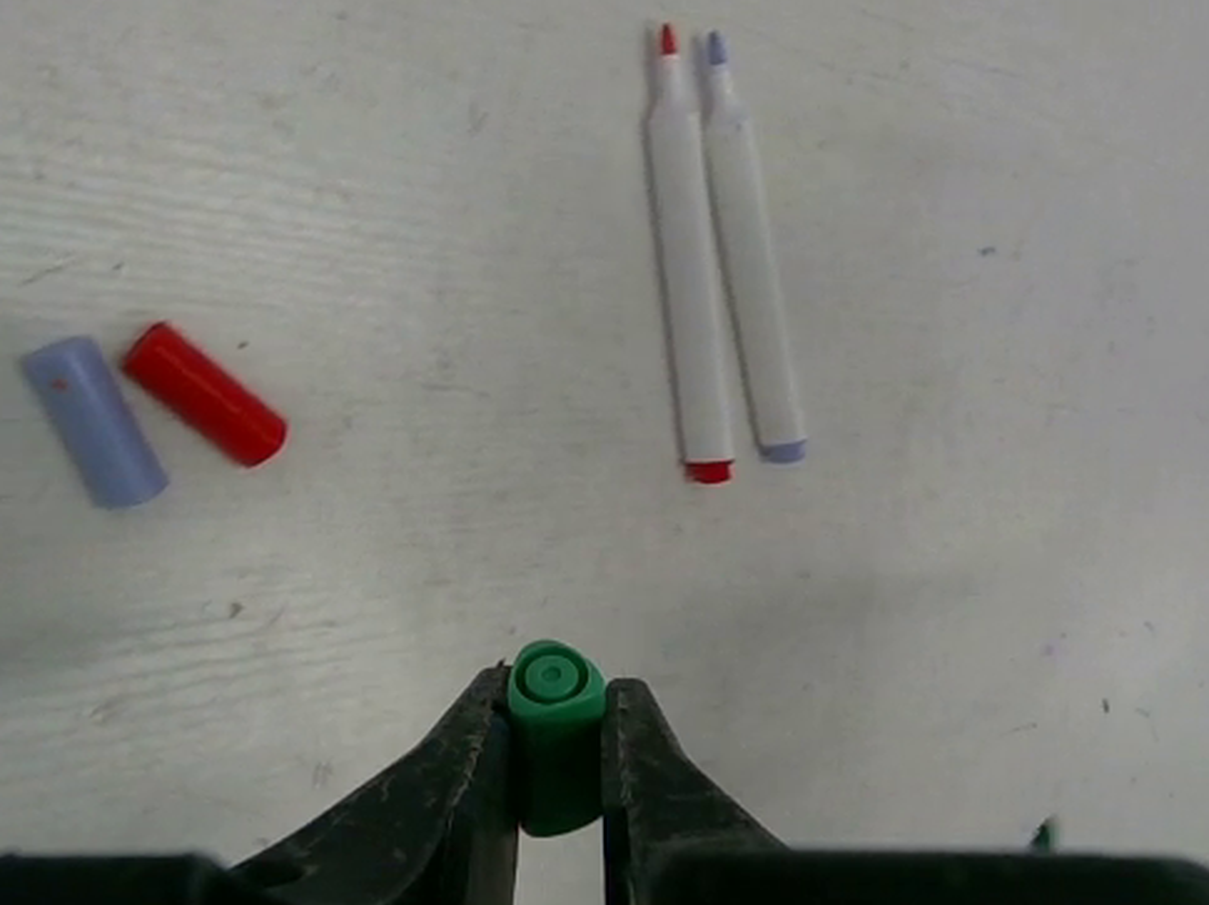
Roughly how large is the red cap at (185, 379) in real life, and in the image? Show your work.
Real span ≈ 3.1 cm
Edge pixels: (137, 340), (273, 453)
Span in pixels = √((273 - 137)² + (453 - 340)²) = 177 px
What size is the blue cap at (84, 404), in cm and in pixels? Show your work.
Real span ≈ 3.1 cm
Edge pixels: (53, 345), (137, 503)
Span in pixels = √((137 - 53)² + (503 - 345)²) = 179 px
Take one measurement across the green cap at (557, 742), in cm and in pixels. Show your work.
Real span ≈ 2.5 cm
Edge pixels: (557, 641), (557, 833)
Span in pixels = 833 - 641 = 192 px
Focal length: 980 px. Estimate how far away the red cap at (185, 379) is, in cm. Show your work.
Distance from the camera = focal length · real span / span in pixels = 980 · 3.1 / 177 = 17.2 cm
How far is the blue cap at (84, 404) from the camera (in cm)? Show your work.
Distance from the camera = focal length · real span / span in pixels = 980 · 3.1 / 179 = 17.0 cm
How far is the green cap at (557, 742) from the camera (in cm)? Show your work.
Distance from the camera = focal length · real span / span in pixels = 980 · 2.5 / 192 = 12.8 cm
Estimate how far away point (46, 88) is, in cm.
16.6
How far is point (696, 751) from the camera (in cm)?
29.8
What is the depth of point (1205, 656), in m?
0.51
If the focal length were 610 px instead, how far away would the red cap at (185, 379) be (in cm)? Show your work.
Distance from the camera = focal length · real span / span in pixels = 610 · 3.1 / 177 = 10.7 cm
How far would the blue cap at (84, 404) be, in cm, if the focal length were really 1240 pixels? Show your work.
Distance from the camera = focal length · real span / span in pixels = 1240 · 3.1 / 179 = 21.5 cm
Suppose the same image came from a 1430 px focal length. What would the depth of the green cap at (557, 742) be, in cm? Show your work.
Distance from the camera = focal length · real span / span in pixels = 1430 · 2.5 / 192 = 18.6 cm
